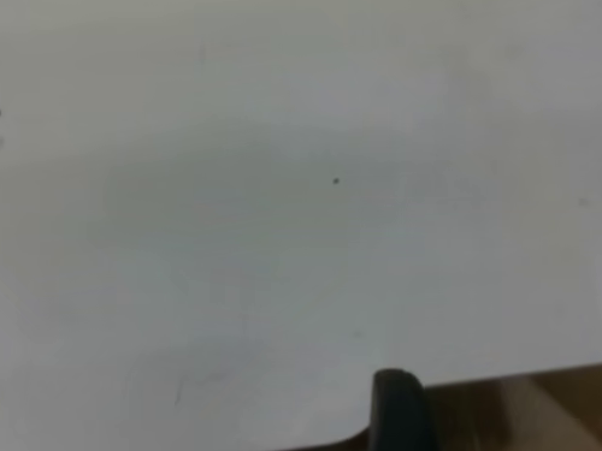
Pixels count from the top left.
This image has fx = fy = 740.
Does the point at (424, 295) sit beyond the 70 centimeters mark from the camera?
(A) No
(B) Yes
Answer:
A
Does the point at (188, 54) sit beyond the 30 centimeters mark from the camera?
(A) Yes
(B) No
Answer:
A
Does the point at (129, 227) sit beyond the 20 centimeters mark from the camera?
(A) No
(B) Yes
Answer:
B
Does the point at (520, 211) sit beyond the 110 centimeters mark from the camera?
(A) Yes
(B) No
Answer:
B
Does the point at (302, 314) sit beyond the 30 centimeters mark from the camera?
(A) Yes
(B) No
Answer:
A
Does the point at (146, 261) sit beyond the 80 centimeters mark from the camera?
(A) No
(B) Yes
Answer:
A
